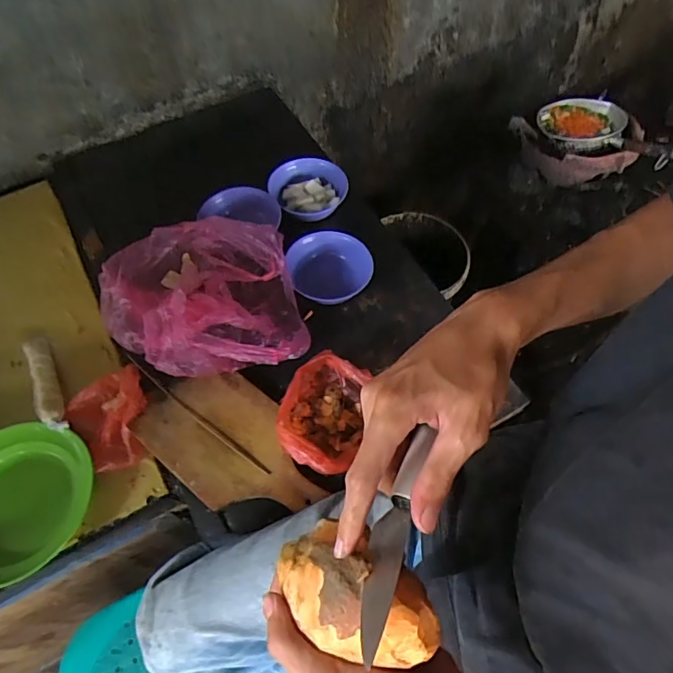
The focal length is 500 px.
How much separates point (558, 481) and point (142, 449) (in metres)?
0.585

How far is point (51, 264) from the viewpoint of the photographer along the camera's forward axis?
92.9 cm

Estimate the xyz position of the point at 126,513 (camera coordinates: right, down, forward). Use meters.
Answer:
(-0.287, 0.243, 0.680)

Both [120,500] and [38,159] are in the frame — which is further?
[38,159]

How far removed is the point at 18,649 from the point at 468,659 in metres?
0.897

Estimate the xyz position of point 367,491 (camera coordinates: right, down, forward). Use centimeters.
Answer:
(1.7, 8.8, 28.2)

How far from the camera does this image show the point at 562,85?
5.497ft

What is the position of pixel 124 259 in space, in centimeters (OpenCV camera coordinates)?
(-35.3, -12.8, 82.4)

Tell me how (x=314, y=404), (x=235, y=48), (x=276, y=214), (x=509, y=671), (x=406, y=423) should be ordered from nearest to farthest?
(x=406, y=423), (x=509, y=671), (x=314, y=404), (x=276, y=214), (x=235, y=48)

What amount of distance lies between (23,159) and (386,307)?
0.787 metres

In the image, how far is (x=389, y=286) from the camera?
0.862 m

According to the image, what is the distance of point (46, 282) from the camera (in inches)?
35.16

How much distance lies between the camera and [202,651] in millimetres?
491

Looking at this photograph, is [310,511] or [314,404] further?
[314,404]

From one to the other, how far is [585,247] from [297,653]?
32.3 centimetres

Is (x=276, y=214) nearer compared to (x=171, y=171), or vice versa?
(x=276, y=214)

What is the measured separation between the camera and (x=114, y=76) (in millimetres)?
981

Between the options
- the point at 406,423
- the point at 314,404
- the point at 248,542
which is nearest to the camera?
the point at 406,423

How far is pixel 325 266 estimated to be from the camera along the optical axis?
0.872 m

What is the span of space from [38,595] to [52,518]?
0.154 metres

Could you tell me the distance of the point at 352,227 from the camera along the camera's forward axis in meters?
0.972

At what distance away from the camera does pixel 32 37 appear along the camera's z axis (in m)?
0.874

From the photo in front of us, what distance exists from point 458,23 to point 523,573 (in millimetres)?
1392
